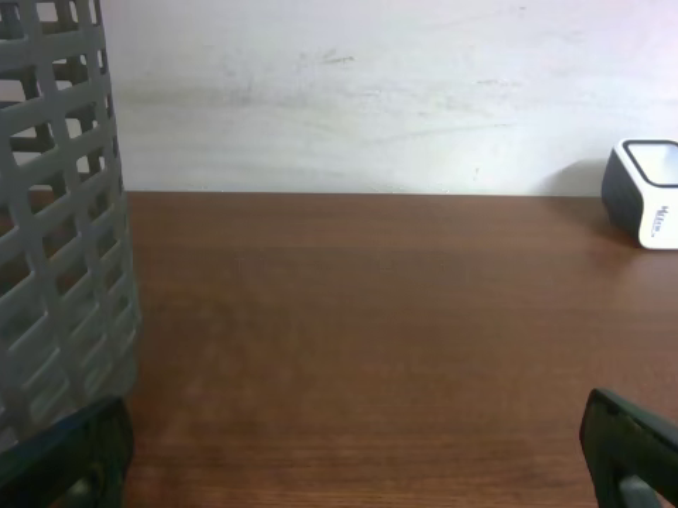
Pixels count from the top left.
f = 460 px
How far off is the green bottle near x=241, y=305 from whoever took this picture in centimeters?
I don't see a green bottle.

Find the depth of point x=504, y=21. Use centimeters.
The estimated depth of point x=504, y=21 from the camera is 51.8 centimetres.

